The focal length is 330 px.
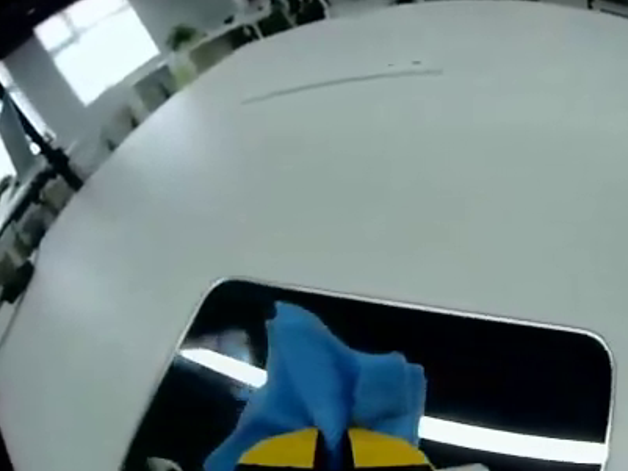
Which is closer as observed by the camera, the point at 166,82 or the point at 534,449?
the point at 534,449

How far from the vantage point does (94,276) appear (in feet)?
1.007

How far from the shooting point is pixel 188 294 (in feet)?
0.722

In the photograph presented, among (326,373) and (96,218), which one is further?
(96,218)

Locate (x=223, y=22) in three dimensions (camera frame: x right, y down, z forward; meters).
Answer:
(-1.676, -4.090, 5.146)

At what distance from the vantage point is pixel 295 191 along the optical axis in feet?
0.836

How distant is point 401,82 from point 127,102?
540.7 centimetres

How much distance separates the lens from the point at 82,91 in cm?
377.2

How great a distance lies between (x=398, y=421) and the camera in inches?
3.84

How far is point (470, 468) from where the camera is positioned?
0.089 meters

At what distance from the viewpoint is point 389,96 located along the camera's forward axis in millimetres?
322

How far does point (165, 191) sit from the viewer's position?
0.363 meters

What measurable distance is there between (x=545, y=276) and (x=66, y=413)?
0.349m

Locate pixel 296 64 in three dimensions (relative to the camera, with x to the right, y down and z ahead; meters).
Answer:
(-0.031, -0.313, 0.545)

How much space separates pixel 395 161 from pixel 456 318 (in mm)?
137

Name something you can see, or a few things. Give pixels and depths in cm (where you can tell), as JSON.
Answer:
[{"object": "cleaning cloth", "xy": [323, 385], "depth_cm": 10.8}, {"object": "mirror", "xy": [534, 395]}, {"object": "white worktop", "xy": [425, 166], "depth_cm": 22.2}]

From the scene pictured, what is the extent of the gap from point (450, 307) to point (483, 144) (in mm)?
141

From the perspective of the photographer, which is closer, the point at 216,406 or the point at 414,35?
the point at 216,406
